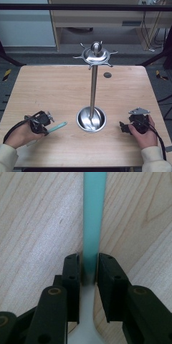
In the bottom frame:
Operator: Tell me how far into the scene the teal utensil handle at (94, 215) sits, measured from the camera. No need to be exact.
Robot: 9 cm
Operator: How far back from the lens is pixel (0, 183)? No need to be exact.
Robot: 10 cm
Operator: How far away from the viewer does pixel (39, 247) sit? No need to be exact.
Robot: 11 cm
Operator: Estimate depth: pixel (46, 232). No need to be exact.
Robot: 11 cm
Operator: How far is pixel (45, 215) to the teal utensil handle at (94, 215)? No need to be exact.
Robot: 4 cm
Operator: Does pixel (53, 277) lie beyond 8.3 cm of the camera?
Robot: yes
